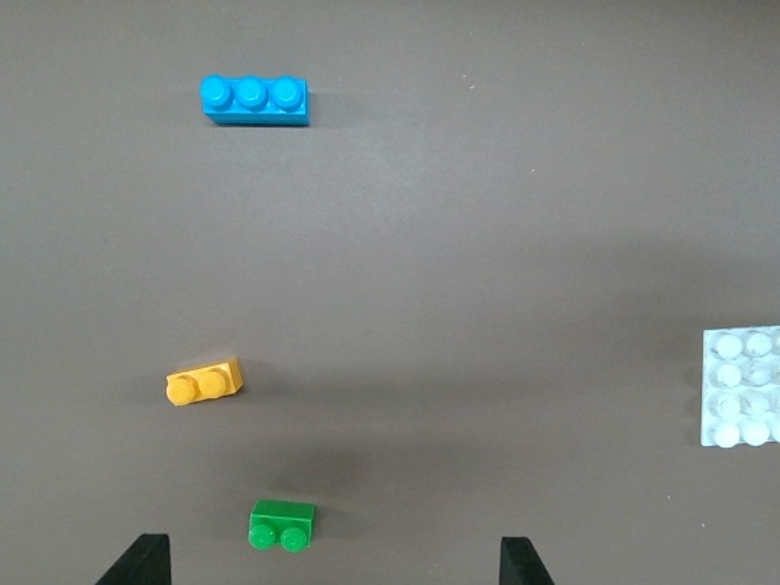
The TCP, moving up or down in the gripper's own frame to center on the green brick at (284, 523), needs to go 15.9 centimetres down.
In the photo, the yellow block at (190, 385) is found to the left of the gripper.
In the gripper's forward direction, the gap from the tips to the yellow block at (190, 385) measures 36.8 centimetres.
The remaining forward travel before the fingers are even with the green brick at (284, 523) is 38.8 centimetres.
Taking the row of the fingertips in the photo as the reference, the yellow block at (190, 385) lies above it.
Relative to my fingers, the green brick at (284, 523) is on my left.
